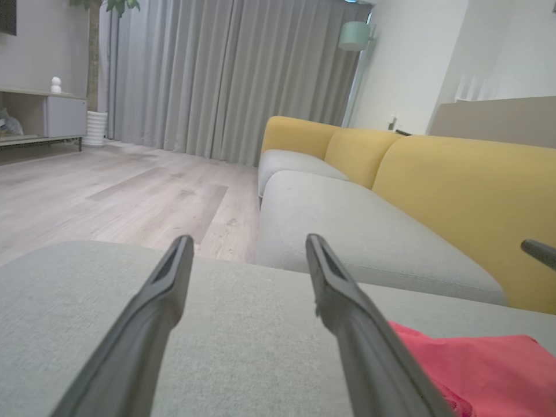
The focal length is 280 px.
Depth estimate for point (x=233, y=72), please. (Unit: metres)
About 3.396 m from the camera.

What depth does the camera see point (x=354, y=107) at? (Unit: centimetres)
Roughly 331.8 cm from the viewpoint.

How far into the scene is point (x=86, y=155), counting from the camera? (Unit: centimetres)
About 241.5 cm.

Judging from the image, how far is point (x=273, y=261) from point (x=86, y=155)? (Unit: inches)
Roughly 99.9 in.

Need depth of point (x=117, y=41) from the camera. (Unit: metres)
The depth is 3.183 m.

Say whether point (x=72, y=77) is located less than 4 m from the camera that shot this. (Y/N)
Y

